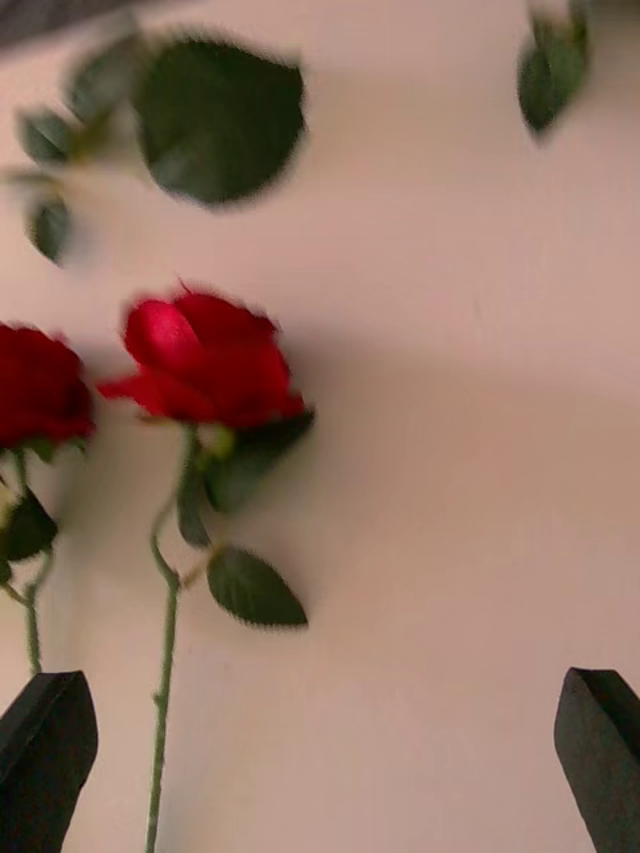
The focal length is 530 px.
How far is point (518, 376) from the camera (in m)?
0.252
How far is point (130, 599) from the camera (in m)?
0.287
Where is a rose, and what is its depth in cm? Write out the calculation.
Position in the image: (206, 356)
Edges: (194, 422), (235, 304)
Apparent size = √((235 − 194)² + (422 − 304)²) = 125 px
Actual size ≈ 5.4 cm
Depth = focal length × actual size ÷ apparent size = 530 × 5.4 ÷ 125 = 22.9 cm
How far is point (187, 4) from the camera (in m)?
0.319
